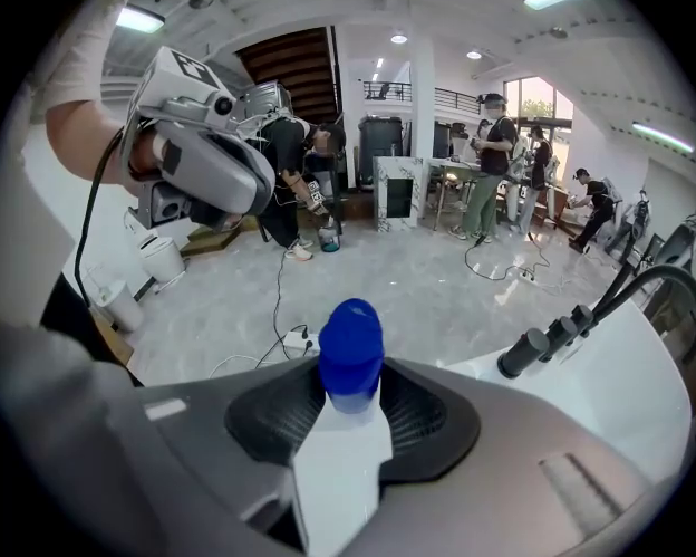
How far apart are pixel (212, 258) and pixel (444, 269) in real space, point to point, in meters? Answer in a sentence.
The vector from pixel (212, 258) to pixel (444, 269) has a length of 2.648 m.
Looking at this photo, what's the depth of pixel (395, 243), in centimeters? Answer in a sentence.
The distance from the camera to pixel (395, 243) is 167.2 cm.
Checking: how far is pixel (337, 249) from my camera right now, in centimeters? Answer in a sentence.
Looking through the camera, pixel (337, 249) is about 167.6 cm away.
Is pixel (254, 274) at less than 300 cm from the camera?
Yep.
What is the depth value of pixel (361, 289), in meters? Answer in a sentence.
The z-distance from the camera to pixel (361, 289) is 1.223 m.
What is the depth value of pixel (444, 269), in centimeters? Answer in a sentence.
The range from the camera to pixel (444, 269) is 130.3 cm.
